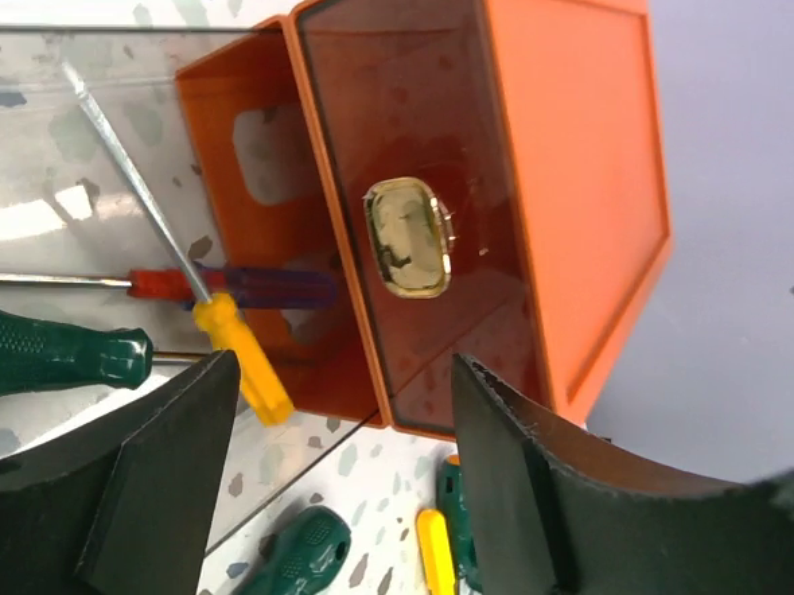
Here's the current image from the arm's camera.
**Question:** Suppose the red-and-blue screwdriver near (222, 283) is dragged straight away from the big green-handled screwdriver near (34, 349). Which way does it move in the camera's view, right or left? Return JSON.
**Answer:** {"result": "right"}

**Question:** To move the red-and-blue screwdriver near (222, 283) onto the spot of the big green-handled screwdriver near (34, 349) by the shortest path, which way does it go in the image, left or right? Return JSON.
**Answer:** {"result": "left"}

